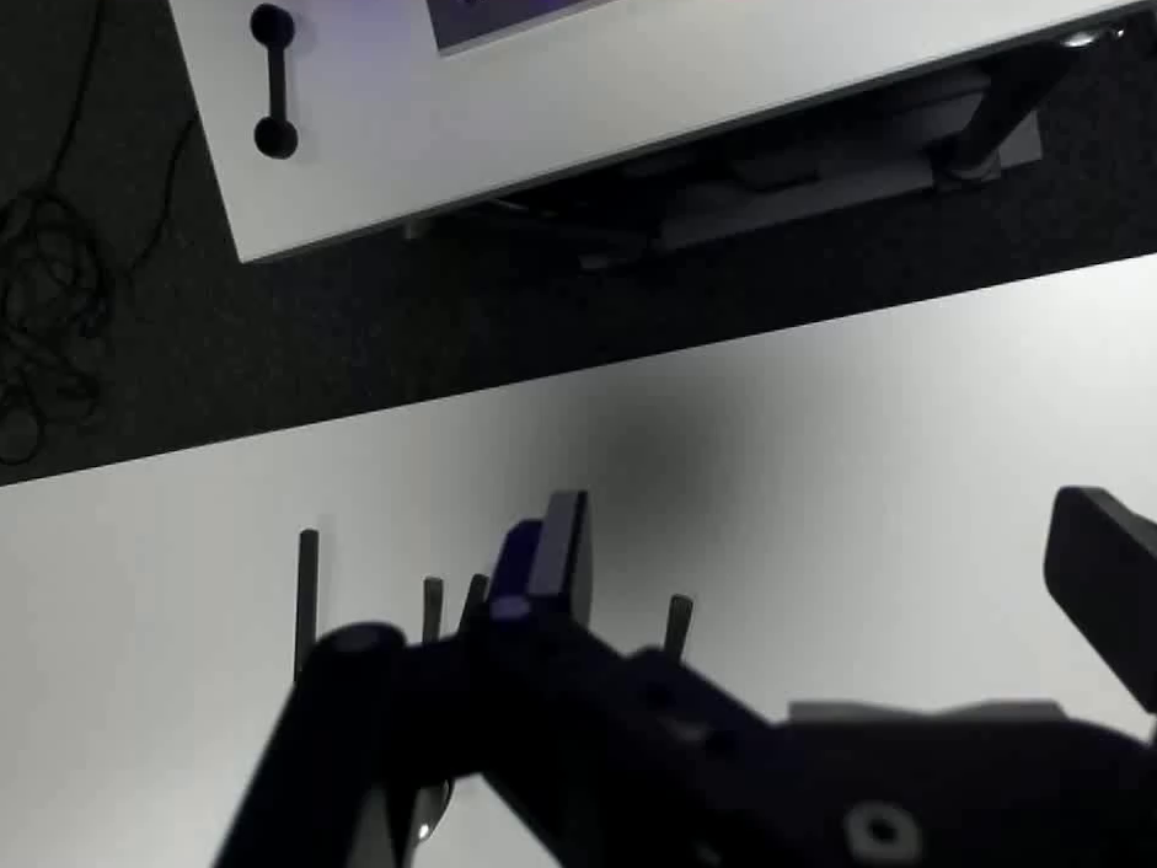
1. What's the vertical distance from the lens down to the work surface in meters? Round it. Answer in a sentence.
It's 0.48 m up.
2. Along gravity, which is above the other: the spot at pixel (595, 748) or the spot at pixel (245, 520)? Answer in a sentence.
It's the spot at pixel (595, 748).
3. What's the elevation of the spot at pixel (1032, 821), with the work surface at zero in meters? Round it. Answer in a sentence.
Its height is 0.41 m.
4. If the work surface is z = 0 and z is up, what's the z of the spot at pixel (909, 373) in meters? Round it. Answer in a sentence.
It's 0.00 m up.
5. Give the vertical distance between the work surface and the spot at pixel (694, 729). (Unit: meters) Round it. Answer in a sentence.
Its height is 0.41 m.
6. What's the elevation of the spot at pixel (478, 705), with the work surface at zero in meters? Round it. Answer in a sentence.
It's 0.39 m up.
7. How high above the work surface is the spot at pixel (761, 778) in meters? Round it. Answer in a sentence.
Its height is 0.41 m.
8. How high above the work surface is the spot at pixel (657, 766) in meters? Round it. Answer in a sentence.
It's 0.41 m up.
